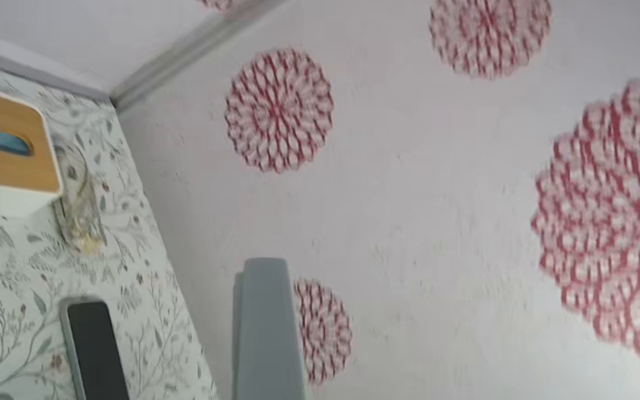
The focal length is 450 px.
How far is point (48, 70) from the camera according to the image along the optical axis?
674mm

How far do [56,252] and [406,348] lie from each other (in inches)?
21.52

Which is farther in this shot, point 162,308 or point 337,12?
point 337,12

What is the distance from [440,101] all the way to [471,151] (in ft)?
0.295

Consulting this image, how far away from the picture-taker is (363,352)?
2.535 ft

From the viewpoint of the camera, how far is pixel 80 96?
0.725 metres

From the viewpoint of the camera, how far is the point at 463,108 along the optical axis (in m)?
0.745

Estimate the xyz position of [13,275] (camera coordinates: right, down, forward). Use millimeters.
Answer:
(-343, 79, 470)

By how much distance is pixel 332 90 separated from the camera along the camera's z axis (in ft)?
2.614

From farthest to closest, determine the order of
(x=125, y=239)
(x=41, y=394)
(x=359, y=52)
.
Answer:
1. (x=359, y=52)
2. (x=125, y=239)
3. (x=41, y=394)

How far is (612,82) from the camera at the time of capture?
69.8 cm

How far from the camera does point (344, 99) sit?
791 mm

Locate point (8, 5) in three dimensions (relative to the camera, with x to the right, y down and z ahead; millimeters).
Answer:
(-407, -237, 550)

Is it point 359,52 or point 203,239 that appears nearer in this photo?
point 359,52

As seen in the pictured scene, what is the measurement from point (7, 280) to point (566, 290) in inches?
29.33

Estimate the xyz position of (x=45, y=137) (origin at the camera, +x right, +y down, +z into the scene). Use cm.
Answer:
(-34.4, -7.3, 53.0)

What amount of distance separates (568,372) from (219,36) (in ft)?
2.500

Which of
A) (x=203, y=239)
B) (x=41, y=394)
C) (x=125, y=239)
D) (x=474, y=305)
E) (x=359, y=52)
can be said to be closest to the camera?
(x=41, y=394)

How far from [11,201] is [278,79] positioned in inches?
19.10

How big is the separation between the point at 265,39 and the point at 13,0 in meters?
0.405

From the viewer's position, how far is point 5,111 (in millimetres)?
487

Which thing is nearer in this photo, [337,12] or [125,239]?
[125,239]

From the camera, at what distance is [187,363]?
27.26 inches
